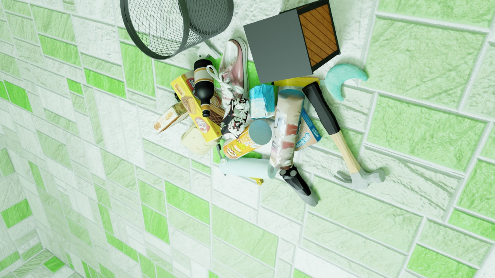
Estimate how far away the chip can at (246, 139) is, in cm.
110.4
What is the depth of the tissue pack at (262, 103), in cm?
100.6
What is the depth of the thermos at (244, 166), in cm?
120.6
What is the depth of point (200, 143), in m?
1.212
